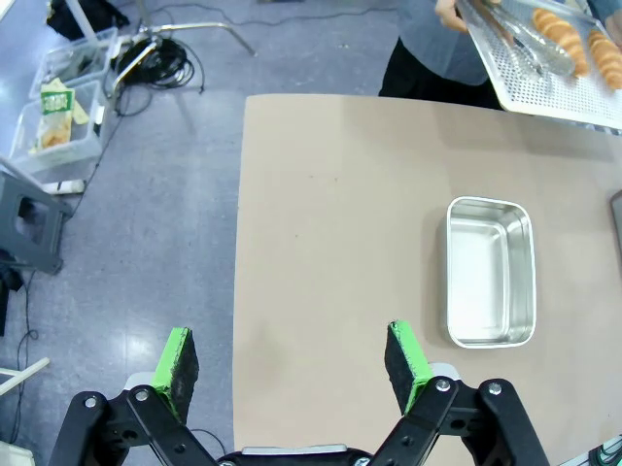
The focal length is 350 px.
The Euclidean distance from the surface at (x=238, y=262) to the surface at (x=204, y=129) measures 125.0 cm.
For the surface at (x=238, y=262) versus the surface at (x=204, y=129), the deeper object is the surface at (x=204, y=129).
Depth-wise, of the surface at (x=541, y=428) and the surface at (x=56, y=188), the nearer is the surface at (x=541, y=428).
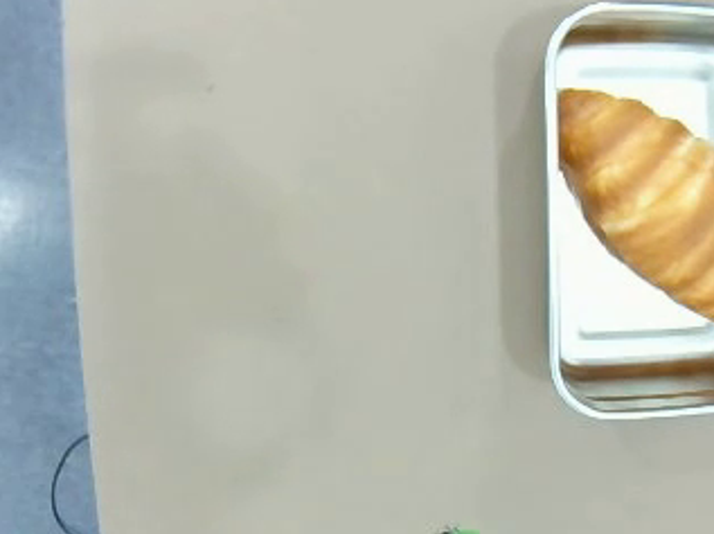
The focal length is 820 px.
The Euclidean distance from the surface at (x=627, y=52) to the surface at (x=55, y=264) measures 114.8 cm.
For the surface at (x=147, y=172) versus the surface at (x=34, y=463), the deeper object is the surface at (x=34, y=463).
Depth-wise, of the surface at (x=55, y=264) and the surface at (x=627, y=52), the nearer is the surface at (x=627, y=52).
